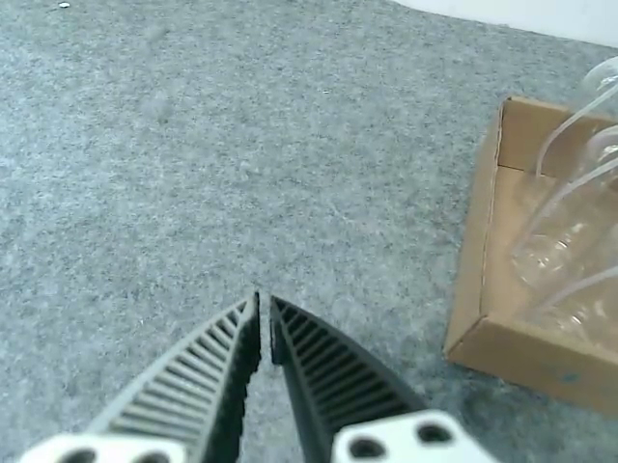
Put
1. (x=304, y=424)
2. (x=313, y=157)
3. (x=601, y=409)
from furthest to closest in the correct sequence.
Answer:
1. (x=313, y=157)
2. (x=601, y=409)
3. (x=304, y=424)

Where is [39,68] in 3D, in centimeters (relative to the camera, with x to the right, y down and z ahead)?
(-19.5, -12.1, 31.6)

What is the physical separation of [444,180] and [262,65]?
0.153 m

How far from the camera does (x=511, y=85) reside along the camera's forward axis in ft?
0.966

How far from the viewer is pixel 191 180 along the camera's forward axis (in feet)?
0.861

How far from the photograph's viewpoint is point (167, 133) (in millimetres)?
281

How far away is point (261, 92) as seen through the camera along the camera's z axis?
297 mm

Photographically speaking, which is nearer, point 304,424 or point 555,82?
point 304,424

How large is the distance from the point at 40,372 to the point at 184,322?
0.233 feet

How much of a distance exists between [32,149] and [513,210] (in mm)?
297

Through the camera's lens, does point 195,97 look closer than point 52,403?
No

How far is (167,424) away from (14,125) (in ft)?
0.936

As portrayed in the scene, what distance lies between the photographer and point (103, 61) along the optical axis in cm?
31.7

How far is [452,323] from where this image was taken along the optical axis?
20.7 cm

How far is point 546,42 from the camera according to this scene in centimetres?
31.5

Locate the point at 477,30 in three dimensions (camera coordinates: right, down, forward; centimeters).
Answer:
(12.7, -15.3, 32.6)

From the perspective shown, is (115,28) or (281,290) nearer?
(281,290)

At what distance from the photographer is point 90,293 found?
22.9 cm

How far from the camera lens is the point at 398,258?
23.4cm

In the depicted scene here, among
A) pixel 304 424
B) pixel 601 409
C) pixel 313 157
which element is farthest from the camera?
pixel 313 157

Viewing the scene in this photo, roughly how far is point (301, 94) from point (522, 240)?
166 mm

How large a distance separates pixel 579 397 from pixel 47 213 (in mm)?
289

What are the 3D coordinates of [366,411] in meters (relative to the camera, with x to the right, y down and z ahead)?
(0.012, 0.035, 0.088)
